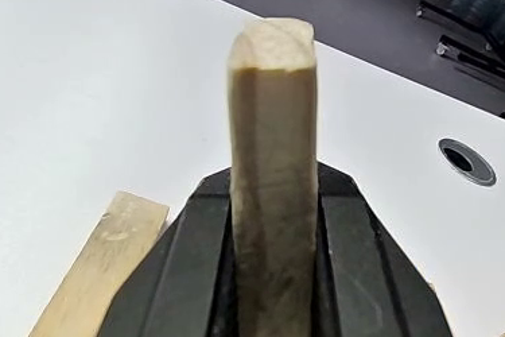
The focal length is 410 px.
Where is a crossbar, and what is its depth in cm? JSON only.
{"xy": [274, 97], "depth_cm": 5.7}
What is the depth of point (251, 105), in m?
0.058
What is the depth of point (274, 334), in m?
0.069
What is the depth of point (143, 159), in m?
0.225
